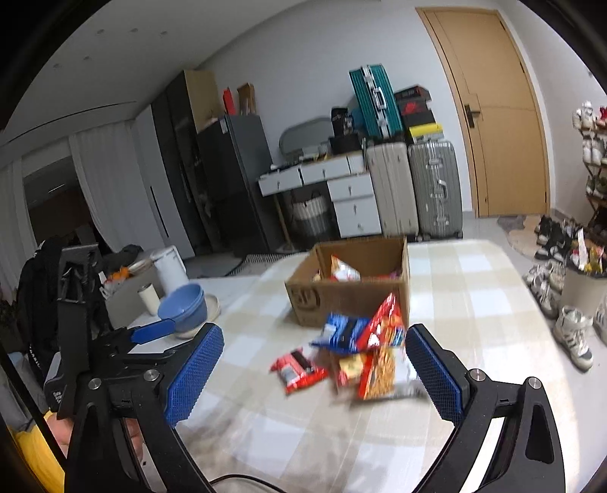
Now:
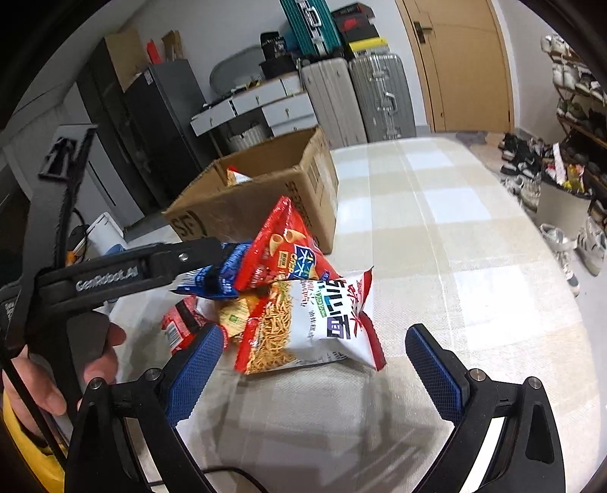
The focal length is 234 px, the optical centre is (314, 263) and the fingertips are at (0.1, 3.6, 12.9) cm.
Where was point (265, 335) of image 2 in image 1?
[378, 376]
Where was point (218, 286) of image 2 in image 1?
[348, 345]
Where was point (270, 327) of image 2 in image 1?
[382, 372]
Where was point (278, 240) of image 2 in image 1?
[386, 322]
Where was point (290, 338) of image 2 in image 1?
[395, 379]
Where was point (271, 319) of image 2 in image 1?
[382, 368]
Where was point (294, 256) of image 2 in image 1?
[394, 333]
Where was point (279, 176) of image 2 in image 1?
[390, 282]
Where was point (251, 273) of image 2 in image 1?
[367, 340]
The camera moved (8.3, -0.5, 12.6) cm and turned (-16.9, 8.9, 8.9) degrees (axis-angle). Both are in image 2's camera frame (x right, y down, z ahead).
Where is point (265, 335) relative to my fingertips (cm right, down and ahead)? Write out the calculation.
In image 1: (378, 376)
Lens distortion: too large to triangulate
Depth by eye: about 15.6 cm
Right of the camera: about -3.4 cm
Down from the camera: about 5.1 cm
From the fingertips = (right, down, depth) - fingertips = (-3.4, 5.1, 15.6) - (0.1, 3.6, 12.9) = (-3.5, 1.5, 2.7) cm
Would closing now pinch that exact spot? no
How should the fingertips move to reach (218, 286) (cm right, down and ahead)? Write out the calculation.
In image 1: (348, 345)
Lens distortion: too large to triangulate
Depth by eye: about 17.5 cm
Right of the camera: about -7.6 cm
Down from the camera: about 1.9 cm
From the fingertips = (right, down, depth) - fingertips = (-7.6, 1.9, 17.5) - (0.1, 3.6, 12.9) = (-7.7, -1.7, 4.6) cm
Would closing now pinch that exact spot? no
